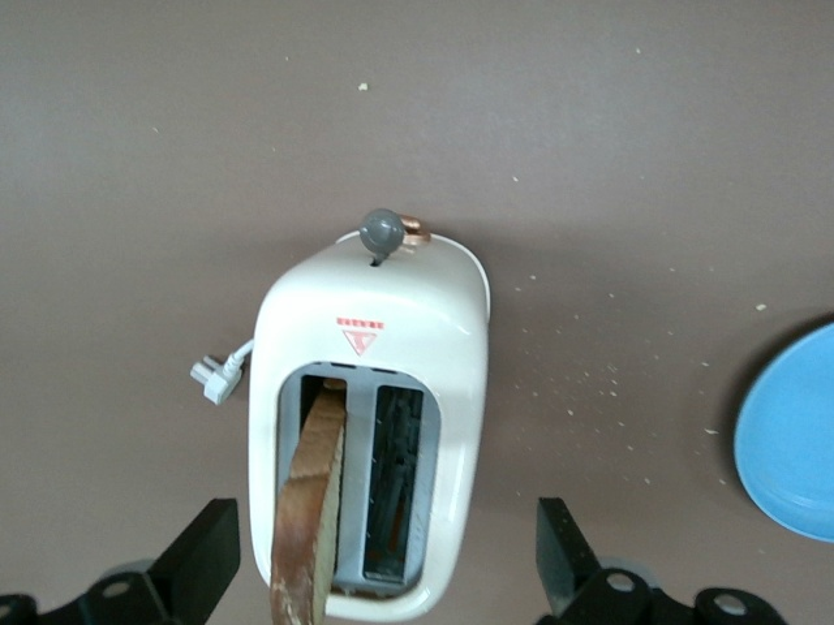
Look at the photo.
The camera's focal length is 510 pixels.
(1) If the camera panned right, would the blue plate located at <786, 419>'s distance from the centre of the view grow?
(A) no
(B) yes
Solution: (A) no
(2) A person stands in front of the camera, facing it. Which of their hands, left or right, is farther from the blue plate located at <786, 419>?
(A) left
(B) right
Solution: (B) right
